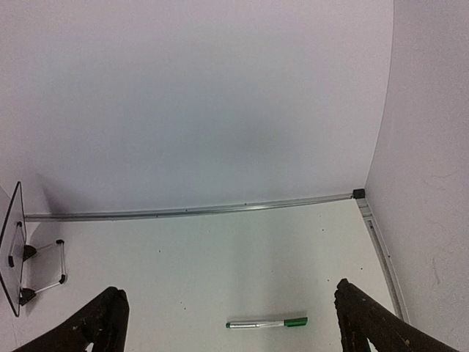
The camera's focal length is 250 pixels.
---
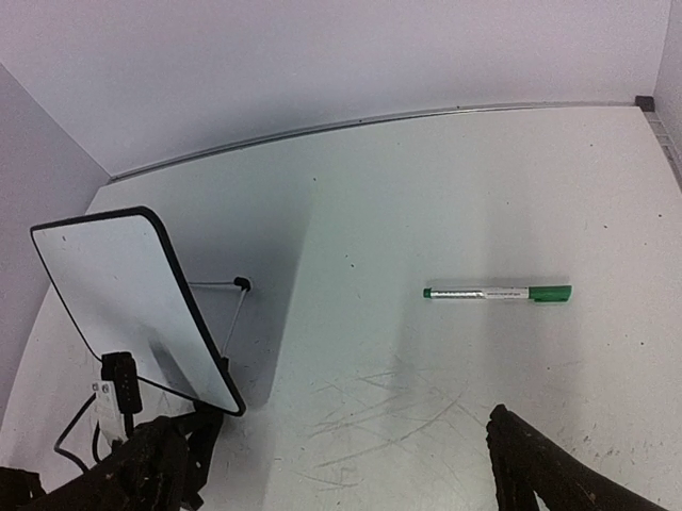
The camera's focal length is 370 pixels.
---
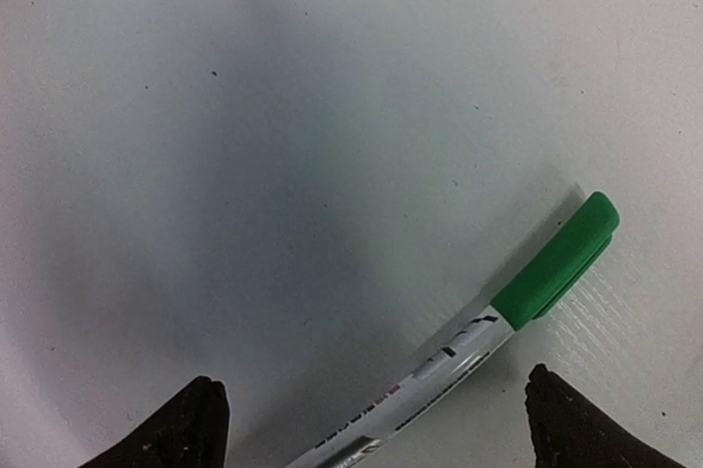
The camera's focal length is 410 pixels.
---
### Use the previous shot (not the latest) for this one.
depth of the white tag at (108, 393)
25.0 centimeters

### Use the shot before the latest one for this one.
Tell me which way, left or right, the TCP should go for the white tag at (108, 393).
Left

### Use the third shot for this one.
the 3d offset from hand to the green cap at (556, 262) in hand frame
Right by 4.4 centimeters / up by 3.0 centimeters / forward by 1.7 centimeters

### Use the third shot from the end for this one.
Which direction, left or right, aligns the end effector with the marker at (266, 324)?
Right

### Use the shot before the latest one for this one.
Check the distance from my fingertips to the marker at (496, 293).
26.5 centimeters

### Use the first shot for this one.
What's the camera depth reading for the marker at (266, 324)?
38.1 centimeters

